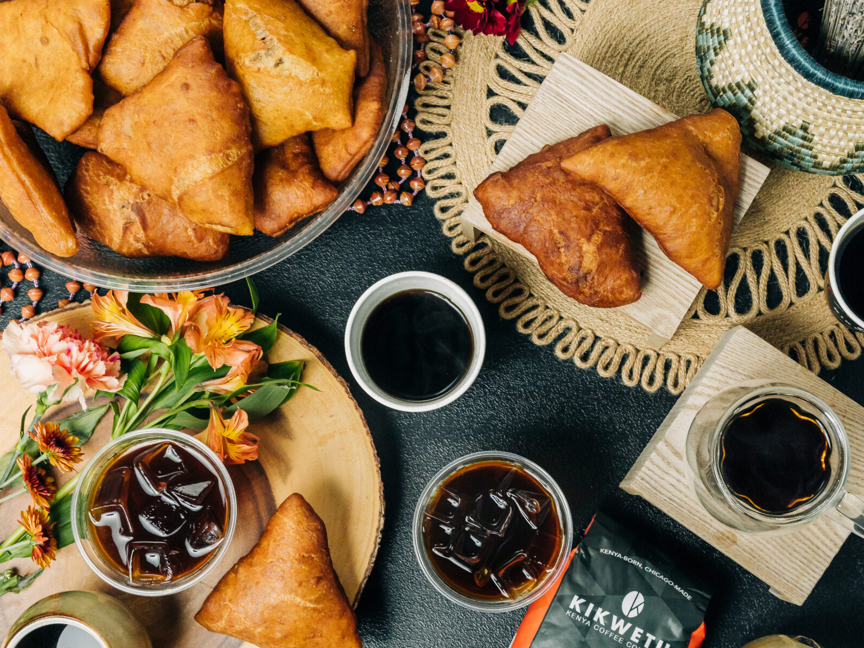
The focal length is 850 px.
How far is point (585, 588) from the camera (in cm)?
57.0
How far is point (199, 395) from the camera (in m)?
0.541
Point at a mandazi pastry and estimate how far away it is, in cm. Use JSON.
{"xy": [188, 140], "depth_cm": 46.1}
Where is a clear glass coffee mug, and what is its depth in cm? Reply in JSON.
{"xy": [754, 516], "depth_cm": 49.2}
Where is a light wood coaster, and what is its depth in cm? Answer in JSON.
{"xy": [623, 115], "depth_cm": 55.3}
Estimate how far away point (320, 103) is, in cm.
47.9
